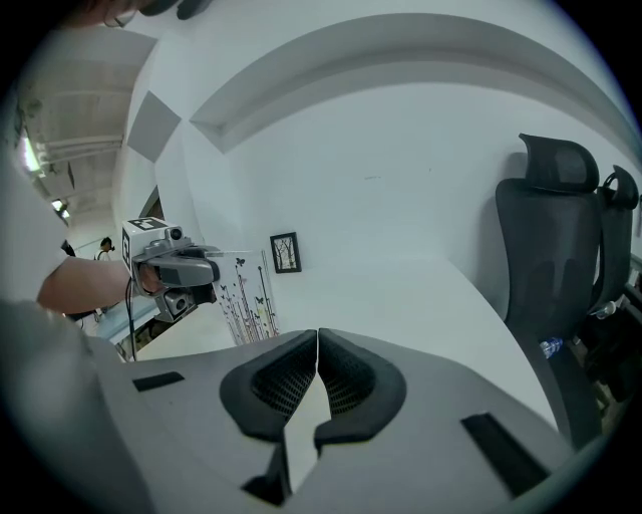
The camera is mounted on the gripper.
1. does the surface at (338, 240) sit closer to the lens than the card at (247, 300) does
no
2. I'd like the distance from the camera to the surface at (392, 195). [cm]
The camera is 41.4 cm from the surface at (392, 195).
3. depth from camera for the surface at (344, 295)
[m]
Estimated at 0.378 m.
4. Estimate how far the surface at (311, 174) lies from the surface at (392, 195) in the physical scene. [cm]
approx 26.8 cm
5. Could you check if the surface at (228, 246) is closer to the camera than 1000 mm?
yes
